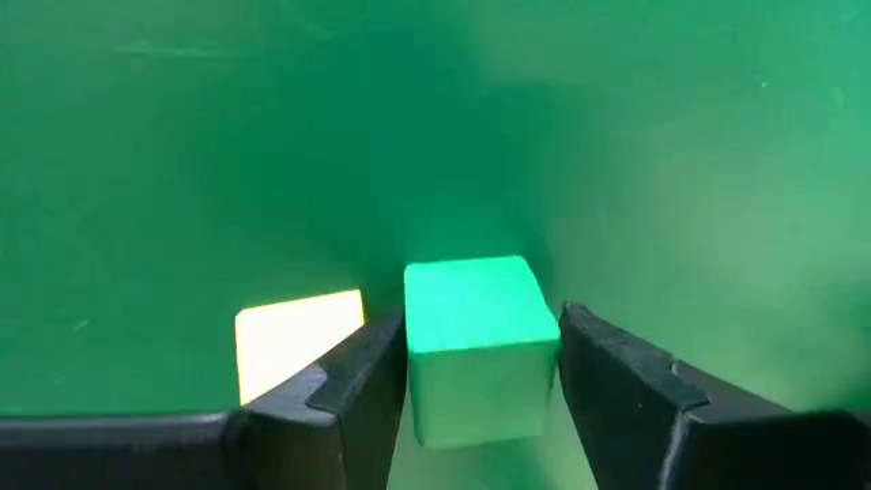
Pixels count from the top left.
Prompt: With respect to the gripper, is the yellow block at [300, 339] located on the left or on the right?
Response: Easy: left.

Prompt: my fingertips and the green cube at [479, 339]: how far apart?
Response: Looks like 1.9 centimeters.

